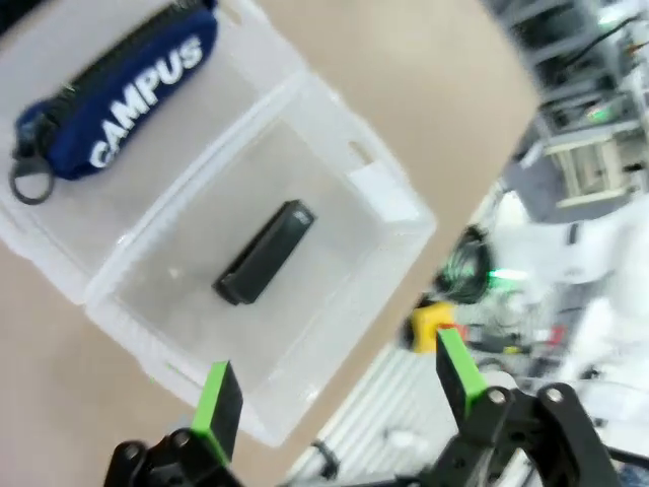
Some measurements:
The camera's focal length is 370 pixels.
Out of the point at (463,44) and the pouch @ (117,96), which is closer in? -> pouch @ (117,96)
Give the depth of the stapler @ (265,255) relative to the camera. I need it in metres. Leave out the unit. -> 0.363
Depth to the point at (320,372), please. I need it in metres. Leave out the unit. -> 0.369
